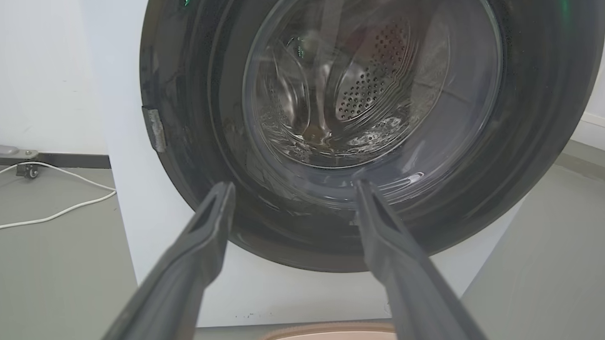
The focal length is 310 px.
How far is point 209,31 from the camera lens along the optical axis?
0.289 m

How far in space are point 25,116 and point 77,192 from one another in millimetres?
290

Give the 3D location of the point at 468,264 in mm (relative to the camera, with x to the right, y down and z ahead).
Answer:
(319, 182, 583)

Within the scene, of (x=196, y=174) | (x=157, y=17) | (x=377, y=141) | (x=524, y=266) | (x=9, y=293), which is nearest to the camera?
(x=157, y=17)

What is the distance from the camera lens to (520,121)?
376 millimetres

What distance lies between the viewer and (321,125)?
441 mm

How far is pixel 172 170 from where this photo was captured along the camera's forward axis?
13.78 inches

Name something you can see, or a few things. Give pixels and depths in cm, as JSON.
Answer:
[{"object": "dark round door", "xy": [527, 112], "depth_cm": 36.9}]

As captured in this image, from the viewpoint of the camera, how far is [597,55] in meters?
0.318

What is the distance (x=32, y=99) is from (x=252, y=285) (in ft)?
3.049

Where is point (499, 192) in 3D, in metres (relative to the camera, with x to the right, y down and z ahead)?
(0.273, 0.031, 0.420)

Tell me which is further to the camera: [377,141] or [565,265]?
[565,265]

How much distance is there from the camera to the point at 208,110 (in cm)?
33.1

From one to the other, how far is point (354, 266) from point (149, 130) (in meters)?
0.339

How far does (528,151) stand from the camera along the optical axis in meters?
0.390

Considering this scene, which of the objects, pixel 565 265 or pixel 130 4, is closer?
pixel 130 4

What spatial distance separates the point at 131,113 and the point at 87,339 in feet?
1.658

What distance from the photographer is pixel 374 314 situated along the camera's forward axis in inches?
24.94
